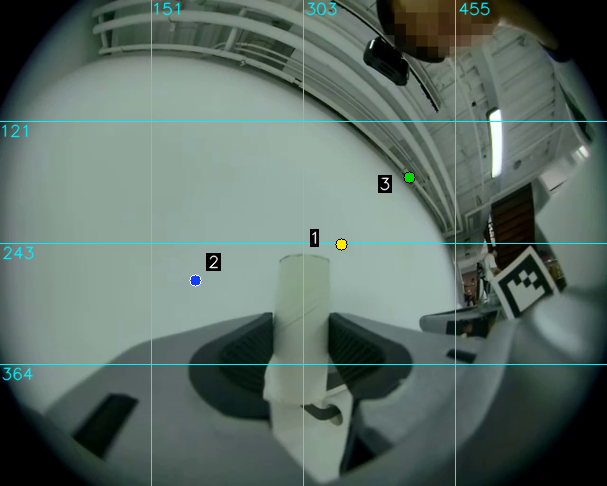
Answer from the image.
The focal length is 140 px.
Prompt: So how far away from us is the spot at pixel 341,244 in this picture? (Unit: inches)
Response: 15.3

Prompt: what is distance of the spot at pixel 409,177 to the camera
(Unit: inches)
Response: 53.1

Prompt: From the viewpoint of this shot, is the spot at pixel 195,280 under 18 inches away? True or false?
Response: true

